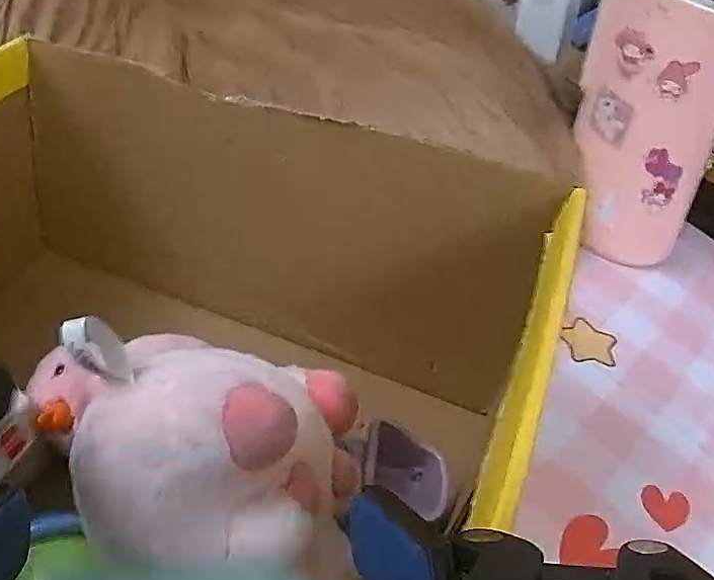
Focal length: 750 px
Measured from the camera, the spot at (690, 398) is 36.1 centimetres away.
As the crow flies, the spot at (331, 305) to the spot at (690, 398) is 19.8 centimetres.
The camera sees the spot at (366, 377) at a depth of 31.9 centimetres.
